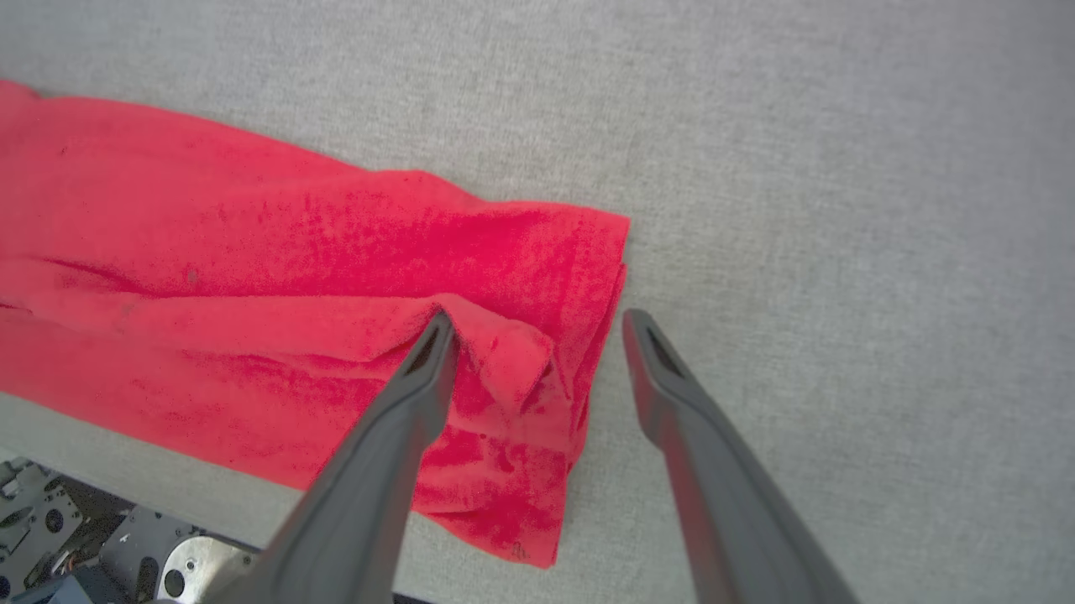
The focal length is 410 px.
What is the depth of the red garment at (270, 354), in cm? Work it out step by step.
Actual span: about 13.4 cm
Edge pixels: (244, 471), (317, 155)
Span in the image = sqrt((317 - 244)^2 + (471 - 155)^2) = 324 px
Distance from the camera = focal length * actual span / span in the image = 410 * 13.4 / 324 = 17.0 cm
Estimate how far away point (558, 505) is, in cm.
15.4
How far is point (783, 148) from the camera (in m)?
0.154
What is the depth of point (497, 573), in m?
0.162
